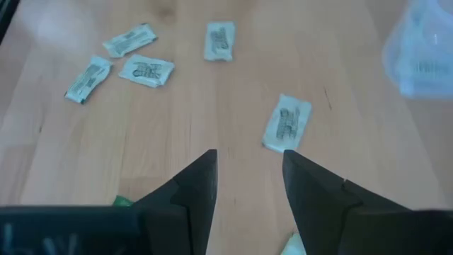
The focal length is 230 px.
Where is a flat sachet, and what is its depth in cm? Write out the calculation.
Location: (287, 122)
Opposite edges: (270, 118), (303, 130)
Span in pixels = sqrt((303 - 270)^2 + (130 - 118)^2) = 35 px
Actual span: about 3.4 cm
Depth = focal length * actual span / span in pixels = 230 * 3.4 / 35 = 22.3 cm
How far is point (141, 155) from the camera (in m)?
0.223
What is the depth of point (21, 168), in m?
0.225
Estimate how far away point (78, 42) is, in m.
0.289
